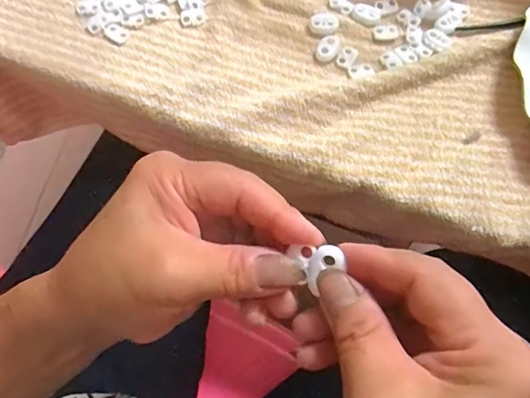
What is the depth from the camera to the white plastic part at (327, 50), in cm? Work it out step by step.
Opposite edges: (327, 35), (327, 62)
Real span parallel to the image plane ≈ 2.1 cm
Span in pixels = 62 - 35 = 27 px
Focal length ≈ 470 px
Depth = focal length * real span / span in pixels = 470 * 2.1 / 27 = 36.6 cm
